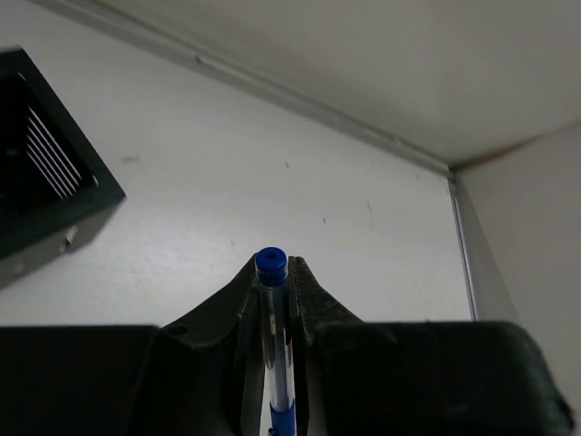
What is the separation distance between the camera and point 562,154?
0.673 metres

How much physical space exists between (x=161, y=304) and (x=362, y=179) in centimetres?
37.0

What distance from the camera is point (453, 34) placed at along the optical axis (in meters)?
0.448

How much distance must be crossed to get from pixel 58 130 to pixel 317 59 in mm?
365

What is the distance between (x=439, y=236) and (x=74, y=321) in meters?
0.605

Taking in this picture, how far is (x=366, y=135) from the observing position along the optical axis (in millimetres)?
630

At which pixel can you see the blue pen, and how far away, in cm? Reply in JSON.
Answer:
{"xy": [273, 366], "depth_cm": 12.7}

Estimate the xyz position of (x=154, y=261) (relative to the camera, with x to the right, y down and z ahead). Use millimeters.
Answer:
(-134, 43, 354)

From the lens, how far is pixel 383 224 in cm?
58.8

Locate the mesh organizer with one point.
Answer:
(88, 194)

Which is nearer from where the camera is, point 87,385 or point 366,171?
point 87,385

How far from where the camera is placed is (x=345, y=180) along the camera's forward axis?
1.841ft

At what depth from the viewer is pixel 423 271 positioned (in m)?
0.618

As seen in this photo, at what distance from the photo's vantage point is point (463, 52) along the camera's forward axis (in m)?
0.478

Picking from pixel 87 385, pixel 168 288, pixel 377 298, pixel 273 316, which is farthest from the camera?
pixel 377 298

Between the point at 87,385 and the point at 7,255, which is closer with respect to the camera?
the point at 87,385

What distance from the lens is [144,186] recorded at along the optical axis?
1.209 feet

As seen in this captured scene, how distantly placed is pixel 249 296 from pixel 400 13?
436mm

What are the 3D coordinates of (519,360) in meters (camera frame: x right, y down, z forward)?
(0.021, 0.013, 0.032)
